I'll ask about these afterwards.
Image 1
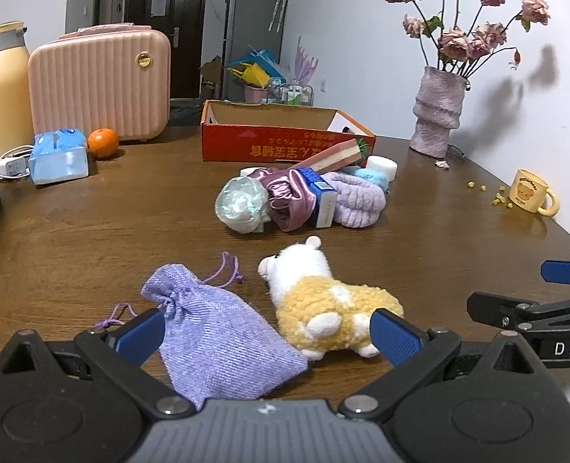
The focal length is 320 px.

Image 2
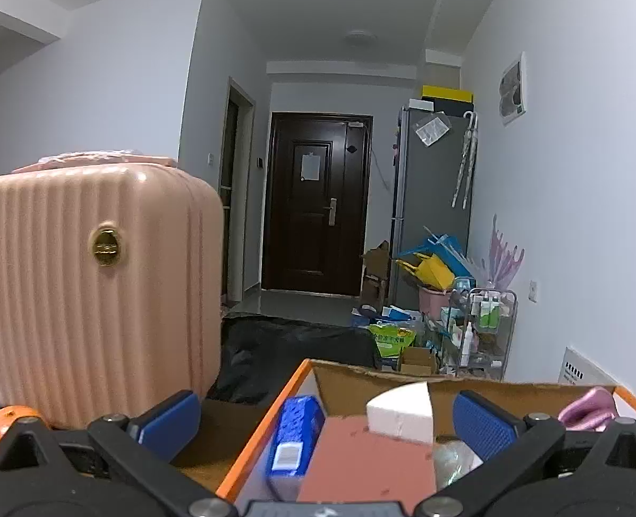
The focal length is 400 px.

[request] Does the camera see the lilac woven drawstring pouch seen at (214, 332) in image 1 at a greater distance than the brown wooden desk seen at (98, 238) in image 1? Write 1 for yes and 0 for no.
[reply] 0
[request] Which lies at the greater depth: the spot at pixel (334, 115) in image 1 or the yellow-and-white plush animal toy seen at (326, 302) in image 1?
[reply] Of the spot at pixel (334, 115) in image 1 and the yellow-and-white plush animal toy seen at (326, 302) in image 1, the one with the larger depth is the spot at pixel (334, 115) in image 1.
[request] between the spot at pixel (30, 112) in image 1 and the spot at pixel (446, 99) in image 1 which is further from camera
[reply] Seen from the camera, of the spot at pixel (30, 112) in image 1 and the spot at pixel (446, 99) in image 1 the further one is the spot at pixel (446, 99) in image 1.
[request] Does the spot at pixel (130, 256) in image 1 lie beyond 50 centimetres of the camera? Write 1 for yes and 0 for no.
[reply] 0
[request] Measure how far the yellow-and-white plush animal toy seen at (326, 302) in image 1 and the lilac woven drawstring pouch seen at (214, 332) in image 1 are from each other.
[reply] The actual distance between the yellow-and-white plush animal toy seen at (326, 302) in image 1 and the lilac woven drawstring pouch seen at (214, 332) in image 1 is close to 8.0 centimetres.
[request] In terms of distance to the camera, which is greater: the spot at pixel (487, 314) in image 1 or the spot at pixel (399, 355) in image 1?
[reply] For the spot at pixel (487, 314) in image 1 versus the spot at pixel (399, 355) in image 1, the deeper object is the spot at pixel (487, 314) in image 1.
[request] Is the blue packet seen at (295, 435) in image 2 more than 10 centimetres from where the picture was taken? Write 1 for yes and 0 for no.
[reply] 1
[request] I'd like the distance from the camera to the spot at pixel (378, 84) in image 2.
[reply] The spot at pixel (378, 84) in image 2 is at a depth of 426.0 centimetres.
